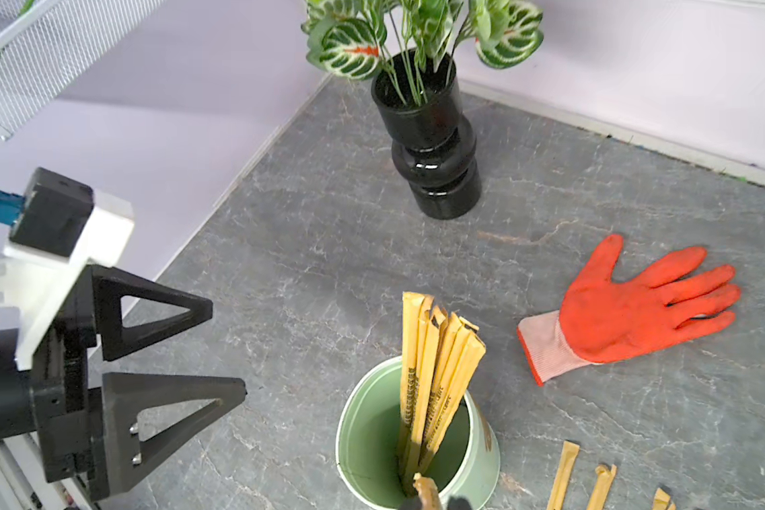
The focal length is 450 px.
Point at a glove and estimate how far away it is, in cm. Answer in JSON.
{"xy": [615, 321], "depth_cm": 47.3}
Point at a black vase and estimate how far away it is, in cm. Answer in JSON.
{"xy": [431, 133], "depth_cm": 47.6}
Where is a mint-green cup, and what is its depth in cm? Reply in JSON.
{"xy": [462, 472], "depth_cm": 31.6}
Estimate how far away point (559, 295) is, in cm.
51.2
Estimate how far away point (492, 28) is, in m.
0.37
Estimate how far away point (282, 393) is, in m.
0.54
